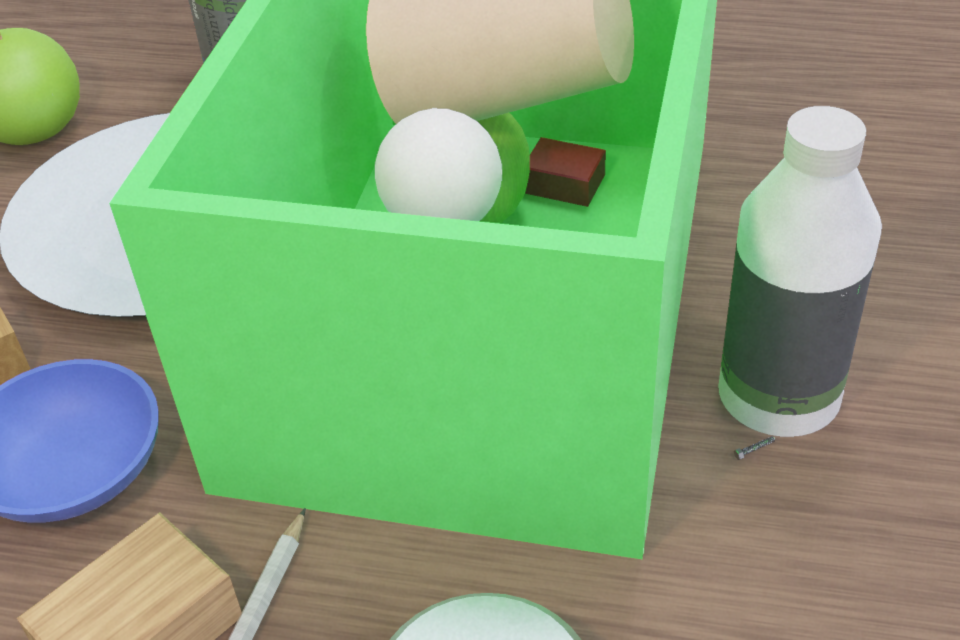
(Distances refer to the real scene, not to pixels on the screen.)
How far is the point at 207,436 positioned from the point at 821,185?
277 mm

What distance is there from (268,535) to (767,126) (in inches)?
15.61

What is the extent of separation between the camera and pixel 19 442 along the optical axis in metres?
0.581

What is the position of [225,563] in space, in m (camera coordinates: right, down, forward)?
(-0.111, 0.106, 0.532)

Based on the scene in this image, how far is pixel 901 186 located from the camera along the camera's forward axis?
0.695 m

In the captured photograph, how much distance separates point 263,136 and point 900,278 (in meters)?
0.335

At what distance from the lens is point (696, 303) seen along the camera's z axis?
2.082ft

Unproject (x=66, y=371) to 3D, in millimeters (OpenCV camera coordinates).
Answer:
(-199, 25, 590)

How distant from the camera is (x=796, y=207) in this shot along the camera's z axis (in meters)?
0.491

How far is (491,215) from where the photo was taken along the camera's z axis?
64.7 centimetres

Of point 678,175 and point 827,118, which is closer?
point 678,175

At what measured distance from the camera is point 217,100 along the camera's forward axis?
0.499 m

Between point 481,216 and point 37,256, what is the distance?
10.74 inches

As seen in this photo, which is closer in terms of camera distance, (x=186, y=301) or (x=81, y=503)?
(x=186, y=301)

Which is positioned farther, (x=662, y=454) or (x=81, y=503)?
(x=662, y=454)

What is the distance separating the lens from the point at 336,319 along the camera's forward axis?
45.9 cm

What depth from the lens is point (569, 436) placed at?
1.566 feet
